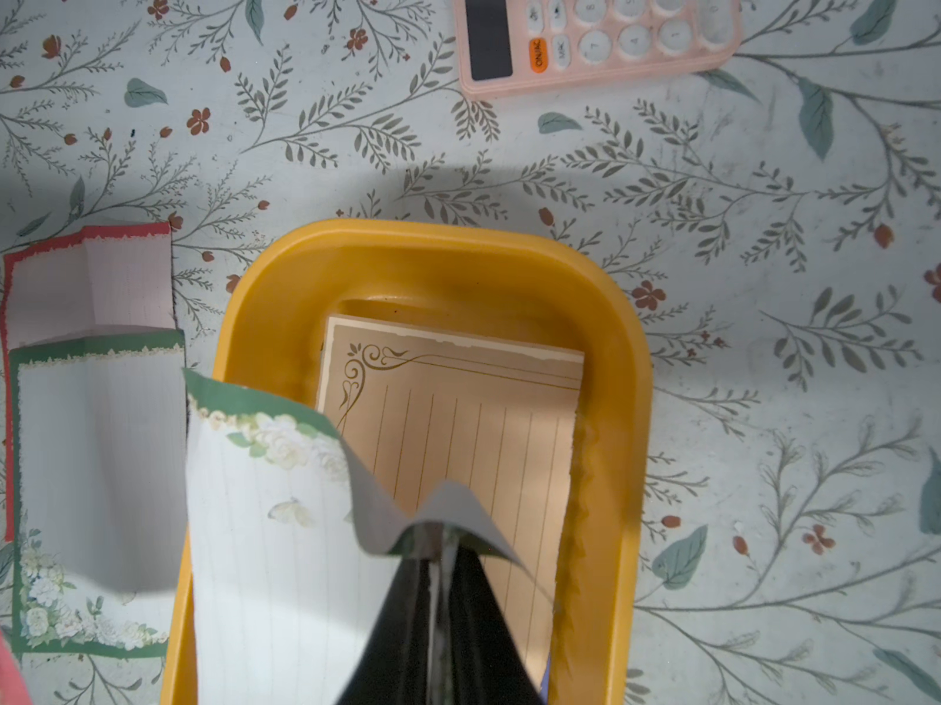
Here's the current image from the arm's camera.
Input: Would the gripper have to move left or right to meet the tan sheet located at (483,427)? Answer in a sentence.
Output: The answer is right.
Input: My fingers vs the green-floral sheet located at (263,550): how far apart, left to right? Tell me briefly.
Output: Just about 5.3 centimetres to the left.
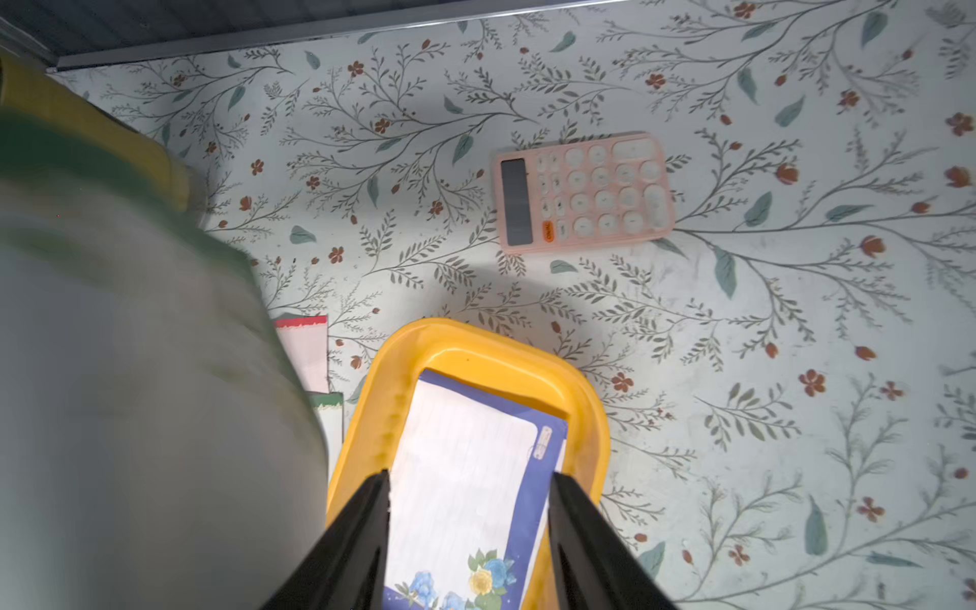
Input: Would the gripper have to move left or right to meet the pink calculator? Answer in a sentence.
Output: The answer is right.
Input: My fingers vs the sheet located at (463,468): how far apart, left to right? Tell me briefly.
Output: Just about 1.0 centimetres to the left.
